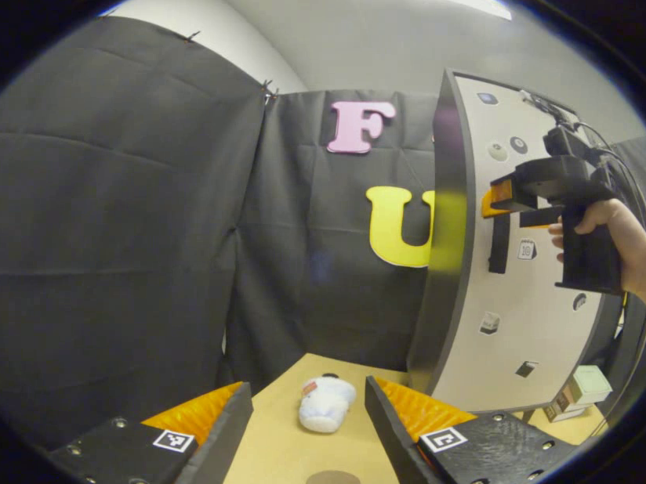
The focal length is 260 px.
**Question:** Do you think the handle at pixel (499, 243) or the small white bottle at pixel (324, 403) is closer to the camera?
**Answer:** the handle

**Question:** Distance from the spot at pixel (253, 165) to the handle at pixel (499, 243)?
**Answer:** approximately 98.2 centimetres

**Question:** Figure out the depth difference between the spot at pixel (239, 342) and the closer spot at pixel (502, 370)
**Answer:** approximately 64.9 centimetres

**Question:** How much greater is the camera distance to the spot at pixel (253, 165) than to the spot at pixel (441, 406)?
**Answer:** approximately 93.1 centimetres

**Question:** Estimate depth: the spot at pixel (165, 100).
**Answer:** approximately 63.1 centimetres

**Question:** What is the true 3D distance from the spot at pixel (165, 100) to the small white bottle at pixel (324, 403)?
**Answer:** approximately 116.7 centimetres

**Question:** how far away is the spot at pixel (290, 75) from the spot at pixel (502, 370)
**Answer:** approximately 281.3 centimetres

